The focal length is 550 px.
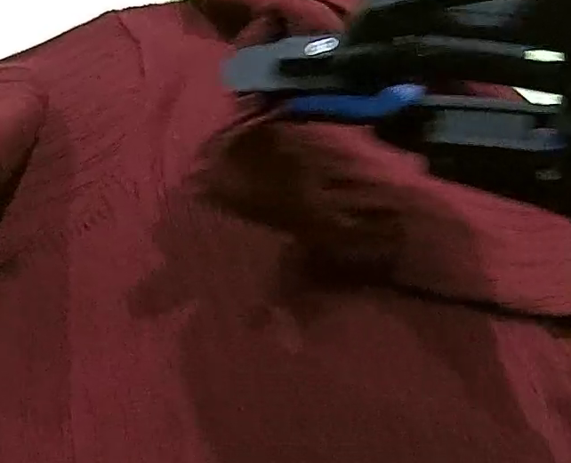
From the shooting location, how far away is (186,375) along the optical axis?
0.163 meters

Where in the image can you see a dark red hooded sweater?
(107, 367)

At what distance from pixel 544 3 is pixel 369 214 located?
141 mm

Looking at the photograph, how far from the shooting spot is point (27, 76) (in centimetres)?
23.8

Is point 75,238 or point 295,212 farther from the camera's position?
point 295,212

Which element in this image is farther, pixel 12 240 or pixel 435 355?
pixel 435 355

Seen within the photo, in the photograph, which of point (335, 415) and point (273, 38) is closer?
point (335, 415)

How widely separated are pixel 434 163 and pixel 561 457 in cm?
12.7

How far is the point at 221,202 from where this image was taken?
0.220 m

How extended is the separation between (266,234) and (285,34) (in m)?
0.158

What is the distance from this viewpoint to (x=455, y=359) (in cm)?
20.5

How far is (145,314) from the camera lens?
173mm

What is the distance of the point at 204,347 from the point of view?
0.563 ft

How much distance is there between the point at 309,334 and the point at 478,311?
0.283ft

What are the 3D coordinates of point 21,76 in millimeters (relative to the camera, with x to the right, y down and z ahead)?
(-121, -80, 235)

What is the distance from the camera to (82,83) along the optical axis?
0.812ft

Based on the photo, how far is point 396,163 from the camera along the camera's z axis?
256mm

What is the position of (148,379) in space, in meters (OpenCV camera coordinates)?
(-0.041, 0.044, 0.158)
